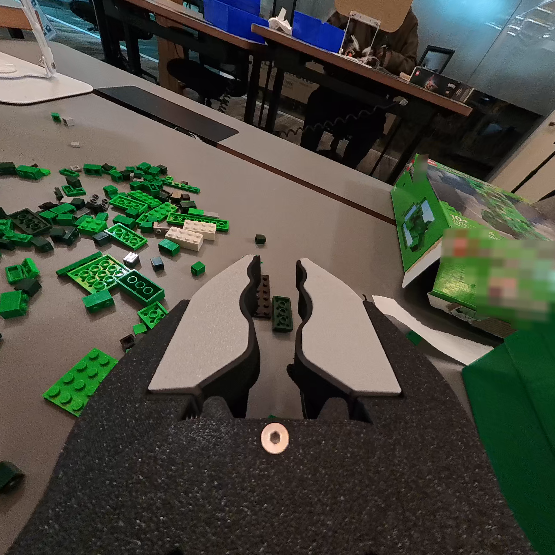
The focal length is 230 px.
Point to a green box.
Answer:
[468,224]

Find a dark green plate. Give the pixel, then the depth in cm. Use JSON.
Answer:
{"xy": [282, 313], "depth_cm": 20.2}

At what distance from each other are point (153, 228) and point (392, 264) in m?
0.287

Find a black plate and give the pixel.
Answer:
(263, 296)

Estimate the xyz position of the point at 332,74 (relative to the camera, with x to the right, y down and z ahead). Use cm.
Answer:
(31.7, -116.2, 133.4)

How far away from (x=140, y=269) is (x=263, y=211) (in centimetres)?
16.9

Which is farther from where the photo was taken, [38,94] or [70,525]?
[38,94]

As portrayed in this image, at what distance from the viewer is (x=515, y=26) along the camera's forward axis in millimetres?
2303

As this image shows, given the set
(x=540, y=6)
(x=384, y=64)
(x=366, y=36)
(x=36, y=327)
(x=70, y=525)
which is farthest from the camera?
(x=540, y=6)

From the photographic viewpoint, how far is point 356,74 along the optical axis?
1.267 m

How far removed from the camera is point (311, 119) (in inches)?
59.27

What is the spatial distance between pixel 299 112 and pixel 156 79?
1975mm

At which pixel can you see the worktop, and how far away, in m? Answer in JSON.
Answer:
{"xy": [300, 210], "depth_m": 0.339}

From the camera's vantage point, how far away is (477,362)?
0.673 feet

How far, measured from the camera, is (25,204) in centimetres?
21.6

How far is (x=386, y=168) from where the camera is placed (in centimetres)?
296.9

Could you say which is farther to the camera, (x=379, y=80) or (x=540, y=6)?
(x=540, y=6)

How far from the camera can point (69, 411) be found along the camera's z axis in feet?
0.418

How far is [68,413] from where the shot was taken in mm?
129

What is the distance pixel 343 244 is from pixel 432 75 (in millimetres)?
1701

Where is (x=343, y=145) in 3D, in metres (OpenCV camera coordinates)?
(0.722, -1.439, 2.545)
